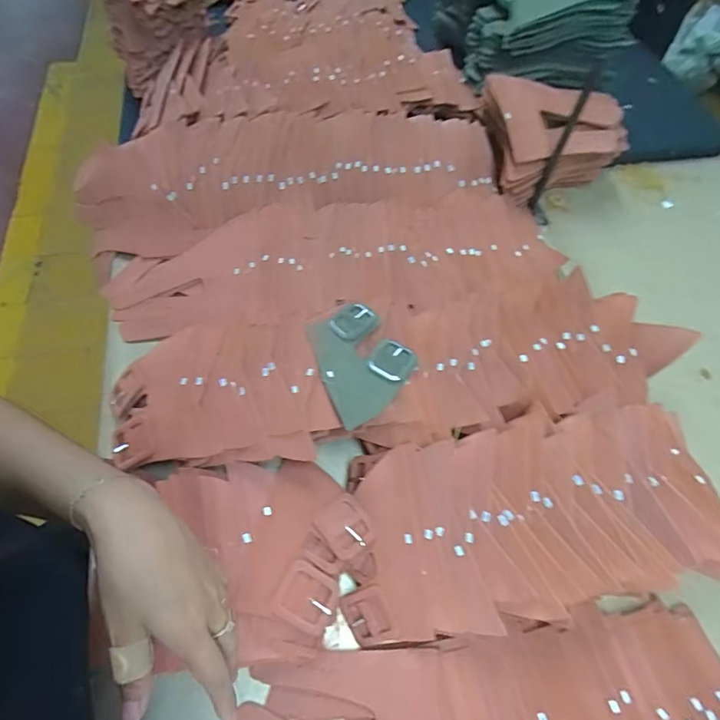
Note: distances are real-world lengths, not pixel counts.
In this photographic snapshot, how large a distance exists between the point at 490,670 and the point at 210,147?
2.117 ft

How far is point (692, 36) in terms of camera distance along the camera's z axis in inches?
76.82

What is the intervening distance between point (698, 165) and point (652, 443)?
1.886 ft

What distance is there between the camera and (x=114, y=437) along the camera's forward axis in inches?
18.33

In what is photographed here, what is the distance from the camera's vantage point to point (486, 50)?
26.62 inches

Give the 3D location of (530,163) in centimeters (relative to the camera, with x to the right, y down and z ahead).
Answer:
(23.3, -26.9, 61.9)

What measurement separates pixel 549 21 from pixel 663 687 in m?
0.772

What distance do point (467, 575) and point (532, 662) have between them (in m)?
0.095

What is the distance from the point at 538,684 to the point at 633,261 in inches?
21.59

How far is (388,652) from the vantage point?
39.8 centimetres

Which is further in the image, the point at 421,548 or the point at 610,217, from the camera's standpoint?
the point at 610,217

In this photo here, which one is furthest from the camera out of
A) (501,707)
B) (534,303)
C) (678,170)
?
(678,170)

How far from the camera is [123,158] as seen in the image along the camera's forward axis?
0.585m

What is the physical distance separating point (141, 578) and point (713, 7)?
2869 mm

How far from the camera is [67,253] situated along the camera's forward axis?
146.8 centimetres

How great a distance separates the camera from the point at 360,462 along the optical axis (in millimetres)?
462

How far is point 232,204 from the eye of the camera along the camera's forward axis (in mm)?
592

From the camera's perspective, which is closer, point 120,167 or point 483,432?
point 483,432

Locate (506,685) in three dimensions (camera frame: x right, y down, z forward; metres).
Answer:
(0.124, 0.275, 0.383)

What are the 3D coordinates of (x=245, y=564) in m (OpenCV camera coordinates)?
(-0.100, 0.178, 0.394)

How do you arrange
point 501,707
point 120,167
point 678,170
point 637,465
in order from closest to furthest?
point 501,707
point 637,465
point 120,167
point 678,170

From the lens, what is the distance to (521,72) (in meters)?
0.669

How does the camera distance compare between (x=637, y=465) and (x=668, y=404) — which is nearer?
(x=637, y=465)
